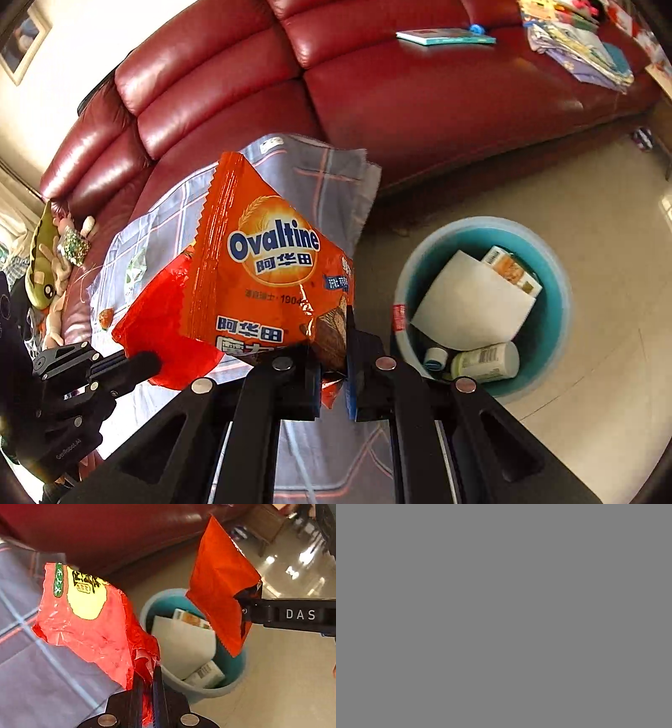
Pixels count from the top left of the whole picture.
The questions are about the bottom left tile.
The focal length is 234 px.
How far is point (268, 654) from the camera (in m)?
1.078
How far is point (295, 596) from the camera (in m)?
1.604
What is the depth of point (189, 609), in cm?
51.9
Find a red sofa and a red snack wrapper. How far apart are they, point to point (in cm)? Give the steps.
Red sofa: at (76, 514), depth ~ 58.6 cm
Red snack wrapper: at (91, 625), depth ~ 14.2 cm
Gap across the image ~ 32.9 cm
Depth gap = 58.6 - 14.2 = 44.4 cm
Total distance = sqrt(gap across the image**2 + depth gap**2) = sqrt(32.9**2 + 44.4**2) = 55.3 cm
